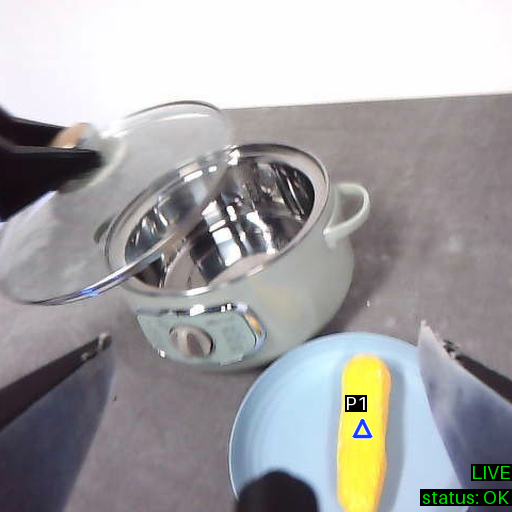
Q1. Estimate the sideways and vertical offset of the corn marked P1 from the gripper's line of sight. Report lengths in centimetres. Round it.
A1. right 7 and down 19

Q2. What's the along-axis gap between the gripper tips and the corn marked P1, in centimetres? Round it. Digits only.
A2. 19

